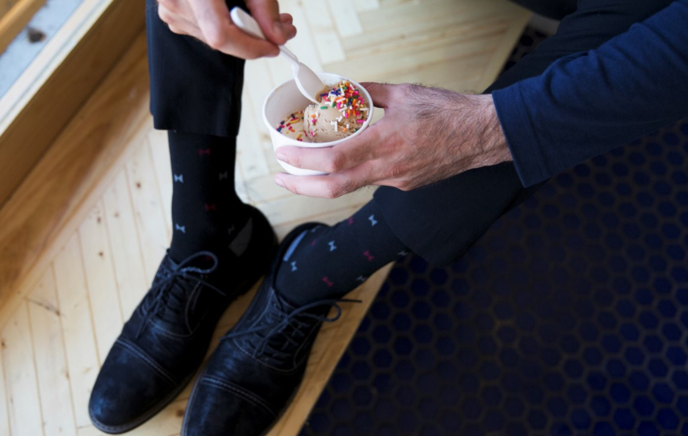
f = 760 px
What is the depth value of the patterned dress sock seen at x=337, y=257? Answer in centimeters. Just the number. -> 81.6
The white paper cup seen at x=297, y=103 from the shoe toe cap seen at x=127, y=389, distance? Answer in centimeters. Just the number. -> 38.2
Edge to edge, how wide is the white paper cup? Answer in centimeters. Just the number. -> 9.5
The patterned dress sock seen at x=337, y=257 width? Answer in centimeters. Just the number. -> 7.7
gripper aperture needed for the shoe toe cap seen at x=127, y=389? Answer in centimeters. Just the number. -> 9.7
